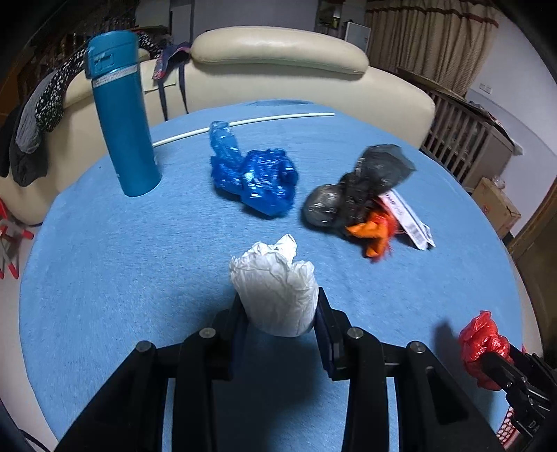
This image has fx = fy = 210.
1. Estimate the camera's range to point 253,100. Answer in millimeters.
537 millimeters
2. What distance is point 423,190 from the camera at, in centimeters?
32.5 centimeters
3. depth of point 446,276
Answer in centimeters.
20.4 centimeters
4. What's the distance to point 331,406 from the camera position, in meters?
0.121 meters
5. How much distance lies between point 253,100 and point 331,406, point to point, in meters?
0.690 meters
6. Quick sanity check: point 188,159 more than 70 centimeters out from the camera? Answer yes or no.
No
